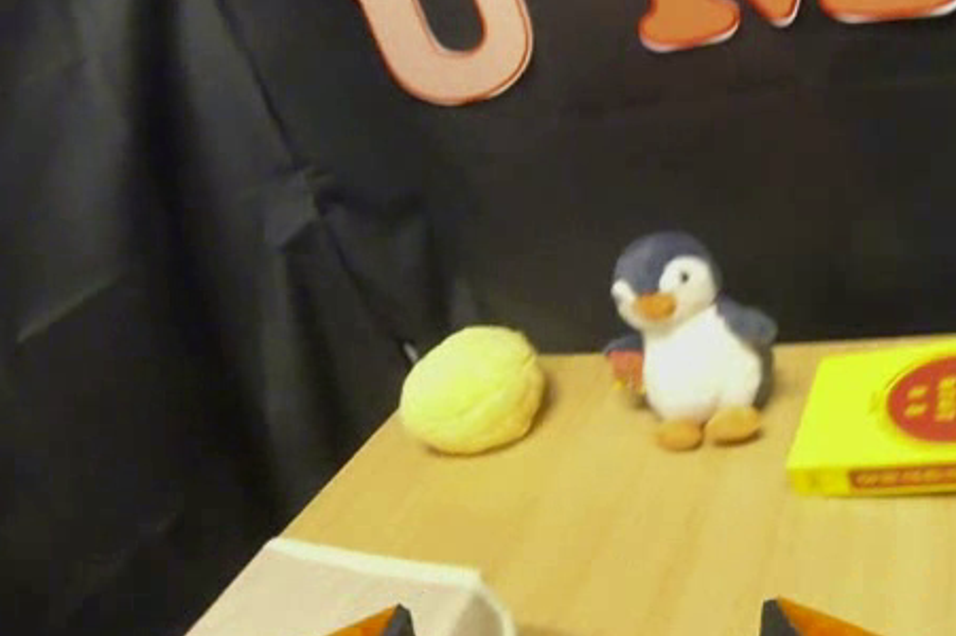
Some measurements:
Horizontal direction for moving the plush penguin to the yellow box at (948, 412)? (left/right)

right

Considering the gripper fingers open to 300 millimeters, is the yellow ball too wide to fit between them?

no

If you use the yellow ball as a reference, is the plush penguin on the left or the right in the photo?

right

